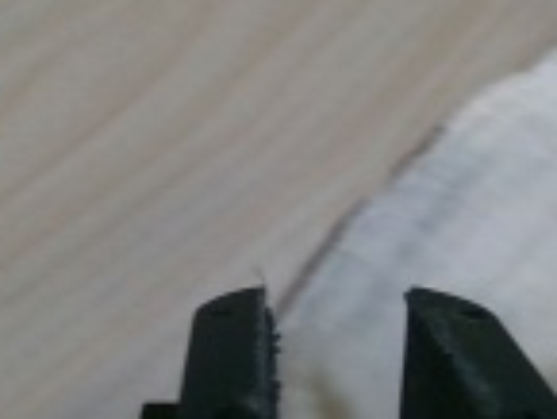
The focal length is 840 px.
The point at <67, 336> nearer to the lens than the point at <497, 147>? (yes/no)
Yes
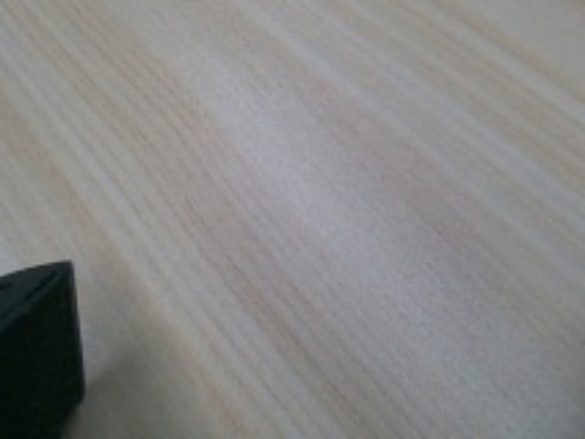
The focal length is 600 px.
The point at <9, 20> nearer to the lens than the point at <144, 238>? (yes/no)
No
